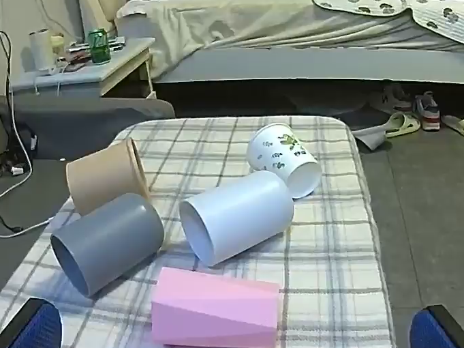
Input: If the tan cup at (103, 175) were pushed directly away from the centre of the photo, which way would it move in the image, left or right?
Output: left
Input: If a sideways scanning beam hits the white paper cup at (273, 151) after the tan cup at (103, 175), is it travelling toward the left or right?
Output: right
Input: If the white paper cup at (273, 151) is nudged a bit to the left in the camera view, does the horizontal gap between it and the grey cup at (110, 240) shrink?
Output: yes
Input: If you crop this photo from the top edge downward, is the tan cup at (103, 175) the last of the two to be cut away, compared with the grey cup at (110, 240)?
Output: no
